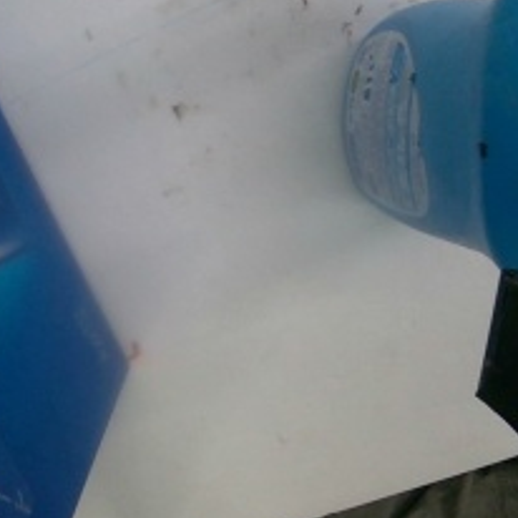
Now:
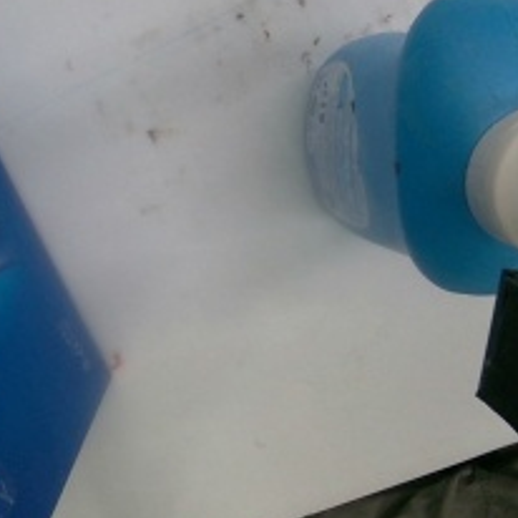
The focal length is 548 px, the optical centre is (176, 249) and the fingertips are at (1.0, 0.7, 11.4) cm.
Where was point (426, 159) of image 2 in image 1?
out of view
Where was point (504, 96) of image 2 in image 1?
out of view
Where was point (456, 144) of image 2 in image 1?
out of view
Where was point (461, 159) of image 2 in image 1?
out of view
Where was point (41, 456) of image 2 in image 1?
[56, 453]
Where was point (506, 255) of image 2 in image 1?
out of view
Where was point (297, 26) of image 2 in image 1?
out of view
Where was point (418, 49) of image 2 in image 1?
[515, 10]
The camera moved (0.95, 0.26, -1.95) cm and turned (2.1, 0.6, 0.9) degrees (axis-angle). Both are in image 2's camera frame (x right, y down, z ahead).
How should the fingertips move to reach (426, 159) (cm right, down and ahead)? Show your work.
Same point in image 1: out of view, so can't triangulate
Depth ≈ 13.7 cm
Right of the camera = (x - centre x) · depth / focal length = (426 - 176) · 13.7 / 548 = 6.2 cm
Down from the camera = (y - centre y) · depth / focal length = (159 - 249) · 13.7 / 548 = -2.2 cm
Offset = (right, down, depth) - fingertips = (6.2, -2.2, 13.7) - (1.0, 0.7, 11.4) = (5.2, -2.9, 2.3) cm
Between the fingers? no
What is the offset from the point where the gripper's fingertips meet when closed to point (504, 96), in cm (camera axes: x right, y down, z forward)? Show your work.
Same point in image 1: out of view, so can't triangulate
Depth ≈ 12.5 cm
Right of the camera = (x - centre x) · depth / focal length = (504 - 176) · 12.5 / 548 = 7.5 cm
Down from the camera = (y - centre y) · depth / focal length = (96 - 249) · 12.5 / 548 = -3.5 cm
Offset = (right, down, depth) - fingertips = (7.5, -3.5, 12.5) - (1.0, 0.7, 11.4) = (6.5, -4.2, 1.1) cm
Between the fingers? no
